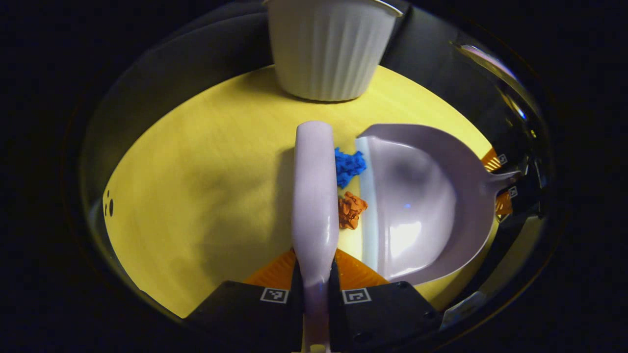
- Along the viewing direction, how far away is the surface at (274, 216)? I need it in centimeters.
= 20.6
- Which is farther from the spot the photo was taken from, the surface at (276, 169) or the surface at (311, 235)?
= surface at (276, 169)
- The surface at (329, 145) and the surface at (286, 133): which one is nearer to the camera?
= surface at (329, 145)
